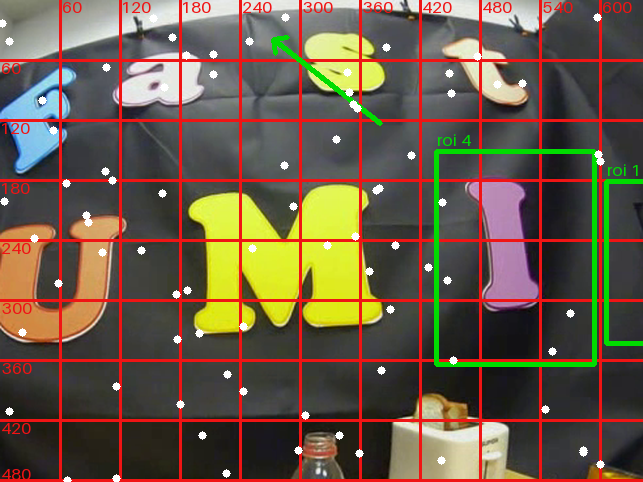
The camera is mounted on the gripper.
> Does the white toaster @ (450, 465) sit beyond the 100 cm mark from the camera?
No.
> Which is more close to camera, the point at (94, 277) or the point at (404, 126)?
The point at (94, 277).
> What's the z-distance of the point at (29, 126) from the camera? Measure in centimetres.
87.3 cm.
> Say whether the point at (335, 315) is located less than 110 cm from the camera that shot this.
Yes.
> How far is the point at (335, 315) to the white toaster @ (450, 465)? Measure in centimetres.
37.0 cm.
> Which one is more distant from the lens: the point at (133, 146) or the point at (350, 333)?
The point at (133, 146).
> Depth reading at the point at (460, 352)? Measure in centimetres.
74.6 cm.
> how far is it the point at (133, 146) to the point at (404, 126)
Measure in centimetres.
61.5 cm.
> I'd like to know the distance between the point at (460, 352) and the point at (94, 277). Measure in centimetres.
74.2 cm.
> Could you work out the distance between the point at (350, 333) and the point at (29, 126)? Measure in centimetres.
97.8 cm.
